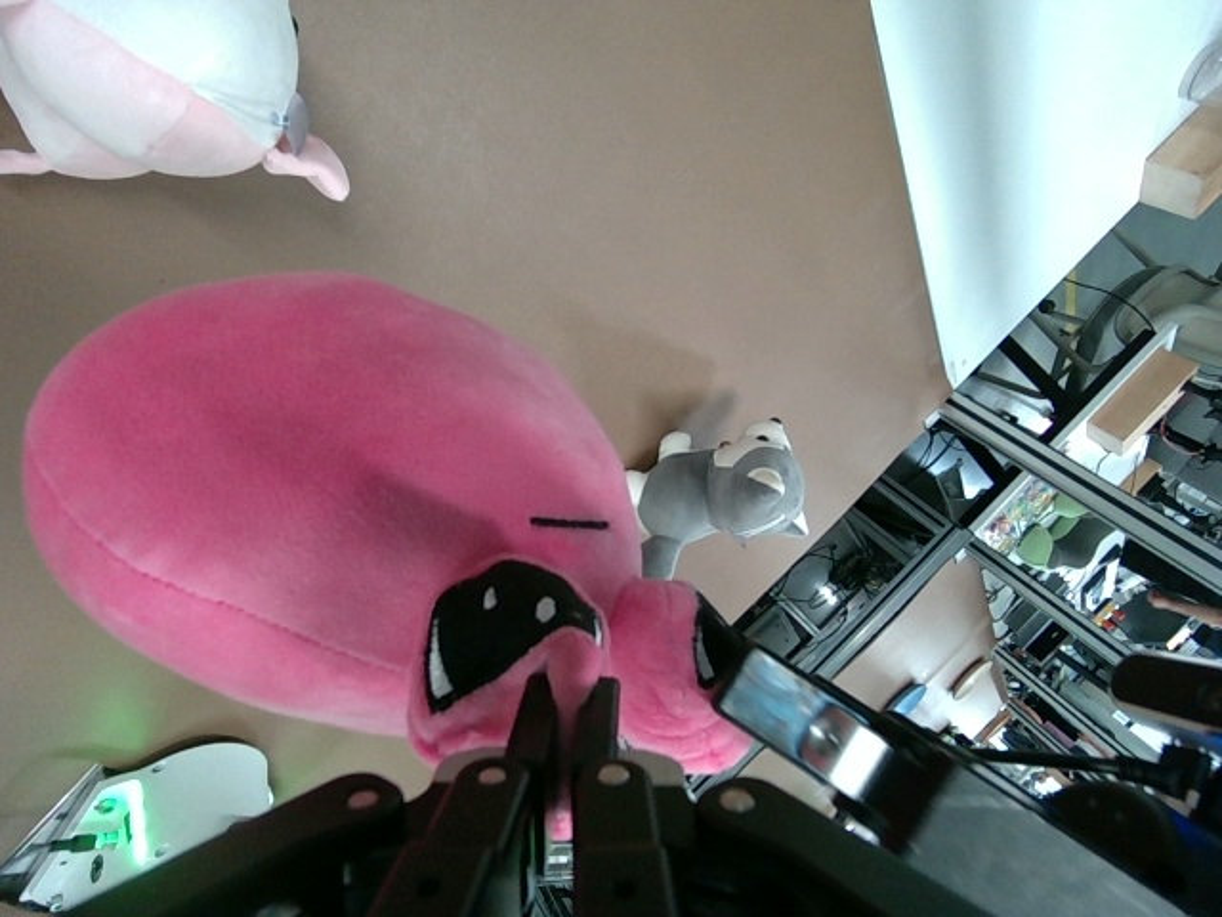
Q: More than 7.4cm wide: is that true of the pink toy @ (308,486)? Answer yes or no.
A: Yes
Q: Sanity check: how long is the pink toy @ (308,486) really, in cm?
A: 19.5cm
